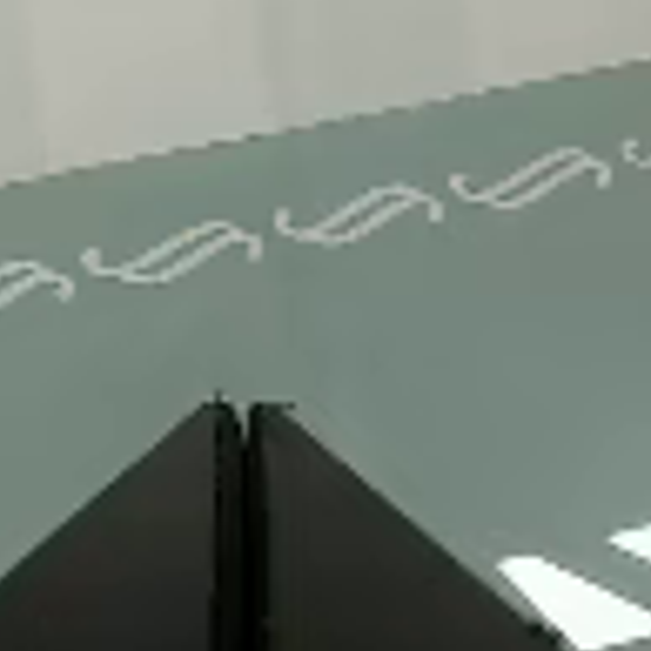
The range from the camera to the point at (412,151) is 29.8 cm.
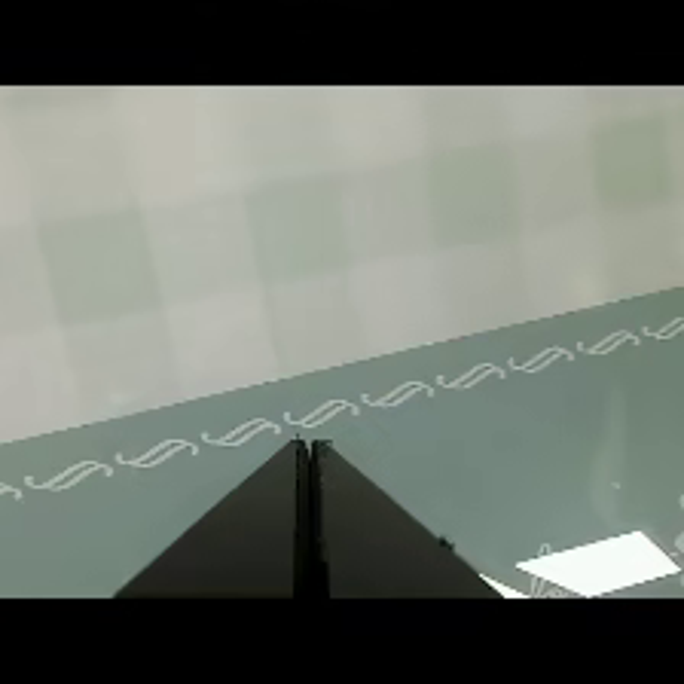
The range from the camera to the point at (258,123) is 29.0 cm.
